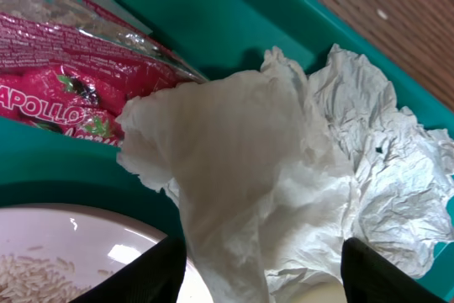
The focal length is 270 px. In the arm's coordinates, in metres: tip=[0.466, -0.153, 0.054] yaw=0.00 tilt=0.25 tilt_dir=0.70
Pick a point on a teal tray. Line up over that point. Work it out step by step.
Teal tray: pixel (55, 168)
Going straight down, the gripper lands at: (262, 248)
Offset right in the image ≈ -0.089 m
Offset up in the image ≈ 0.015 m
Image right, in the arm's axes = (cos(yaw), sin(yaw)) = (cos(0.00), sin(0.00)) = (1.000, 0.000)
Image up, in the arm's axes = (-sin(yaw), cos(yaw)) = (0.000, 1.000)
Move = offset right · image right + offset up · image up = -0.089 · (1.000, 0.000) + 0.015 · (0.000, 1.000) = (-0.089, 0.015) m
Goal = tip + move = (0.466, -0.153) + (-0.089, 0.015) = (0.377, -0.138) m
Distance to move = √((-0.089)² + 0.015²) = 0.090 m
Lined up before moving (within 0.02 m)? 0.090 ≥ 0.02, so no
